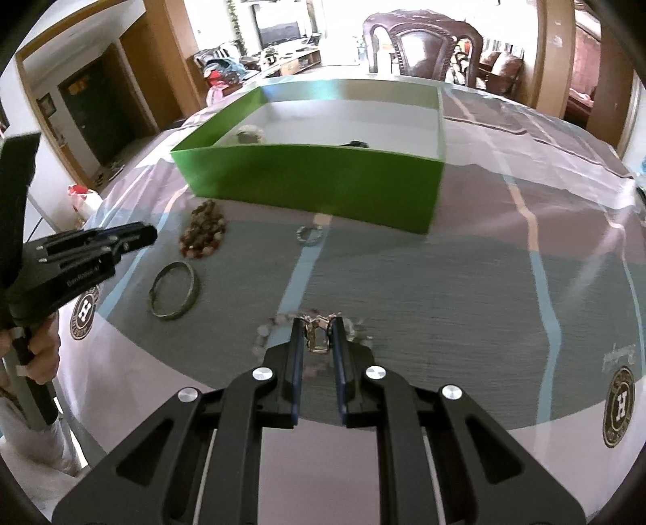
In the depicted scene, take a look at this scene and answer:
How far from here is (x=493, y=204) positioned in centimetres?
20.6

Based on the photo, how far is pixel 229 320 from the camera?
0.18m

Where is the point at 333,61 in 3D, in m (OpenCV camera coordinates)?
(0.274, -3.825, 3.573)

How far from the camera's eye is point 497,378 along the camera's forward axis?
12.2 centimetres

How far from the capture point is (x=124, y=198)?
346 mm

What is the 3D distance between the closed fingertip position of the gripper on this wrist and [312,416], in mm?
59

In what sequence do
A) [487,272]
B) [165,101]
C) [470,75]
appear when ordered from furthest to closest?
[165,101] → [470,75] → [487,272]

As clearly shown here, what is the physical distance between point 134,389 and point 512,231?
37.3cm

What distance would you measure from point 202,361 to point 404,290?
15.9 centimetres

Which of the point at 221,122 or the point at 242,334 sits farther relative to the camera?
the point at 221,122

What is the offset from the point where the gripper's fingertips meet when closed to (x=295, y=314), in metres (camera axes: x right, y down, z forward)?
(-0.018, 0.001, 0.046)

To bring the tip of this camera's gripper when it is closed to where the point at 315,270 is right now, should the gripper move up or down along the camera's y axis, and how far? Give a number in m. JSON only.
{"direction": "up", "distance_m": 0.031}

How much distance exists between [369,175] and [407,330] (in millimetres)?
112

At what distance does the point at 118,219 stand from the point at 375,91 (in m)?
0.44

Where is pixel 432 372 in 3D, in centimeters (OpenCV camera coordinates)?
(7.2, 7.0, 13.7)

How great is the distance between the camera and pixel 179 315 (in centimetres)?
18.9

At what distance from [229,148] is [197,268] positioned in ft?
0.38

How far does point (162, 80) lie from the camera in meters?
2.28

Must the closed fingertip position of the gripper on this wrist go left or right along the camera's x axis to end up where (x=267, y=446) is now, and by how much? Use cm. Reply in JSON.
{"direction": "left", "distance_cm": 3.4}

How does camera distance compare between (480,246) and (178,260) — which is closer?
(480,246)

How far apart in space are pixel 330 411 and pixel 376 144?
0.29m

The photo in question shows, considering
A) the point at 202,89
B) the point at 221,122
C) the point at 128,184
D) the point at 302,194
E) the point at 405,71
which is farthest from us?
the point at 202,89

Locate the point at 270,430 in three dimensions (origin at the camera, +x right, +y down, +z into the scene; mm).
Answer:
(-31, 107, 130)

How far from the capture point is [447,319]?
0.506 ft

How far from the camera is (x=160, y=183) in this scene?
1.084ft

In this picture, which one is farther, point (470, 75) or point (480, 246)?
point (470, 75)

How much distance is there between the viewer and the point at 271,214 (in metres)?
0.24
